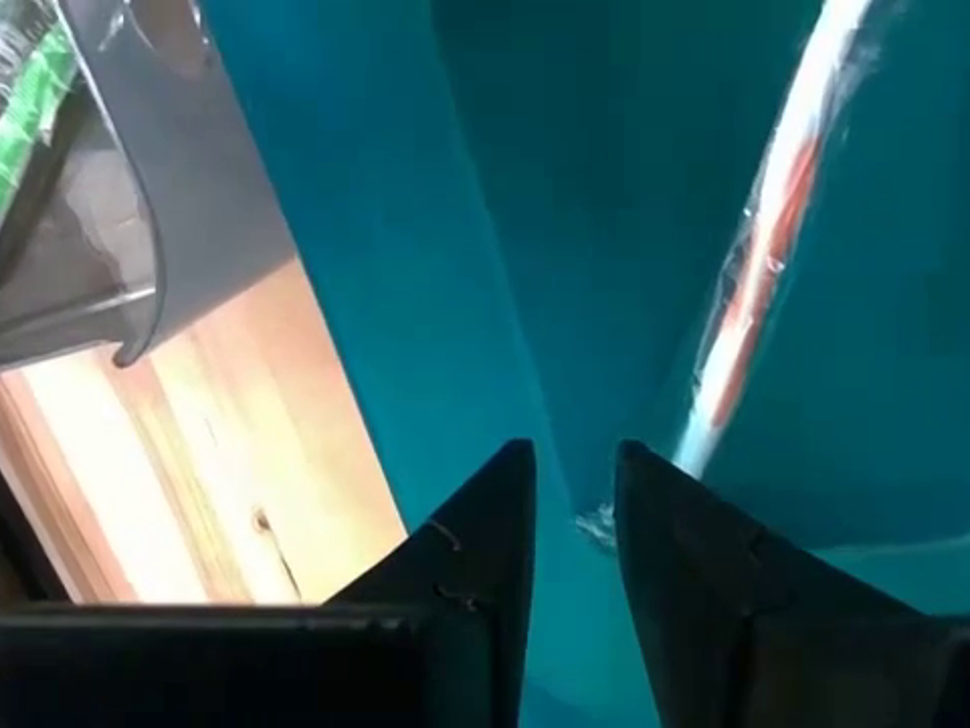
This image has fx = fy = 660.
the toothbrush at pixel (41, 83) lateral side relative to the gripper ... left
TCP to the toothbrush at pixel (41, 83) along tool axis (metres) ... 0.090
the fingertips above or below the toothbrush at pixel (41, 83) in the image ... below
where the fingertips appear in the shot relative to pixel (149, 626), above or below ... above
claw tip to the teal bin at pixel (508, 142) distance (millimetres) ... 87
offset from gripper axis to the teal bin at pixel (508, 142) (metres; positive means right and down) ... (-0.012, -0.053)
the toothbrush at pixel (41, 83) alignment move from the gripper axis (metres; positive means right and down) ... (-0.136, -0.068)
